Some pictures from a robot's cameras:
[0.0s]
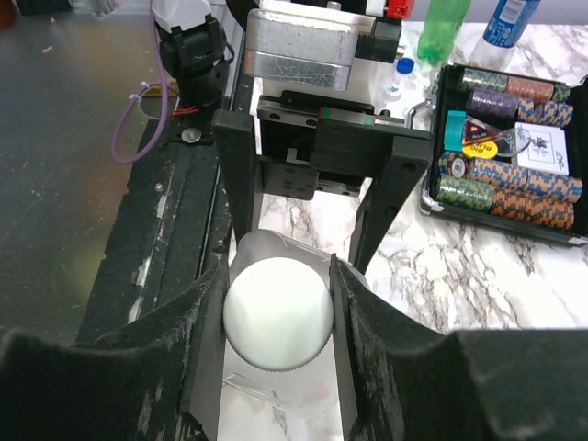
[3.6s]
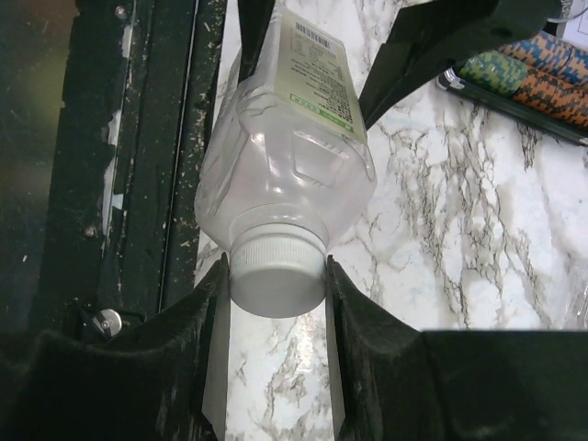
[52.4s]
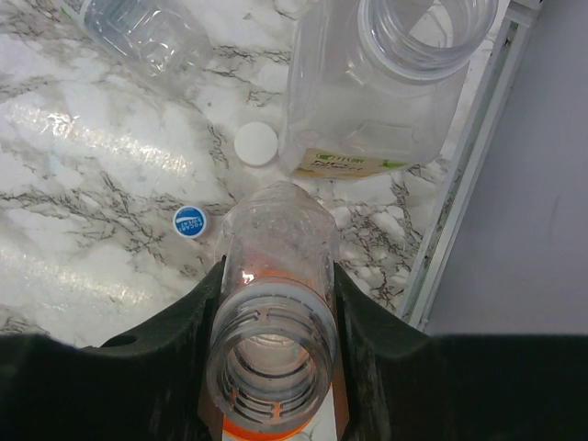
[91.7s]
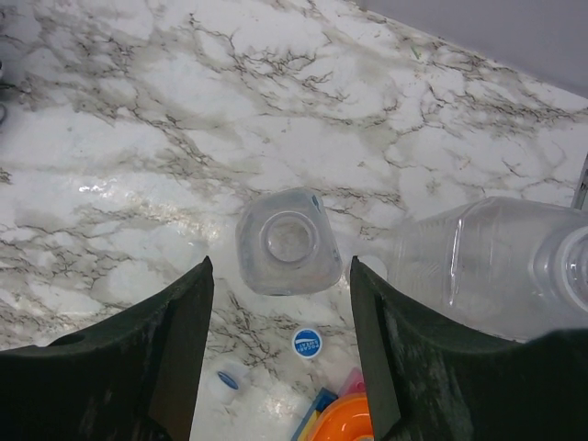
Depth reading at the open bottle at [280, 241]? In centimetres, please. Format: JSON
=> {"value_cm": 19}
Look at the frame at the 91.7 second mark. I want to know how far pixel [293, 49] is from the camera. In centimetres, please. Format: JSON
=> {"value_cm": 40}
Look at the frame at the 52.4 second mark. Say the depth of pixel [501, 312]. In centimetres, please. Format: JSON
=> {"value_cm": 28}
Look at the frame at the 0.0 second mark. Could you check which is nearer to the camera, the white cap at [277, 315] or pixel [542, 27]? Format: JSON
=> {"value": "white cap at [277, 315]"}
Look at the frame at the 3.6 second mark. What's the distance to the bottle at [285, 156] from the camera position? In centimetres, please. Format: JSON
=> {"value_cm": 15}
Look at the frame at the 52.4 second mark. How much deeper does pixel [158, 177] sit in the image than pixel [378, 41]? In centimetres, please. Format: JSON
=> {"value_cm": 21}
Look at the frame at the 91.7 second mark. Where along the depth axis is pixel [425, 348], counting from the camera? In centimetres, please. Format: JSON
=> {"value_cm": 7}
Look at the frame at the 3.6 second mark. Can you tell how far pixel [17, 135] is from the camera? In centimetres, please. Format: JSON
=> {"value_cm": 37}
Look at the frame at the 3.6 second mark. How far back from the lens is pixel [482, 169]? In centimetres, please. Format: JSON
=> {"value_cm": 43}
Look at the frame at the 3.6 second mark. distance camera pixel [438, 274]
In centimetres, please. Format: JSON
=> {"value_cm": 42}
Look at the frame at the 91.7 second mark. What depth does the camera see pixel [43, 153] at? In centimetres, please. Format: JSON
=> {"value_cm": 38}
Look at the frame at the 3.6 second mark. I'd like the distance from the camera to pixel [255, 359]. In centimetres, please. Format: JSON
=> {"value_cm": 39}
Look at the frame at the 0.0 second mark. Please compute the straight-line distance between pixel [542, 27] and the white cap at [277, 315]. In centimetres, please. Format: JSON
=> {"value_cm": 88}
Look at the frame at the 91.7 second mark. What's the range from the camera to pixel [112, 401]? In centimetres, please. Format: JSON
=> {"value_cm": 7}
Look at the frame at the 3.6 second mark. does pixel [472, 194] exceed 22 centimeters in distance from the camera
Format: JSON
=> {"value": true}
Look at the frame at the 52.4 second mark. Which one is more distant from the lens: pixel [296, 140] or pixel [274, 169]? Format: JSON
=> {"value": "pixel [274, 169]"}
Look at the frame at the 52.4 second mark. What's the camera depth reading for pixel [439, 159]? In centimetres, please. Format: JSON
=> {"value_cm": 34}
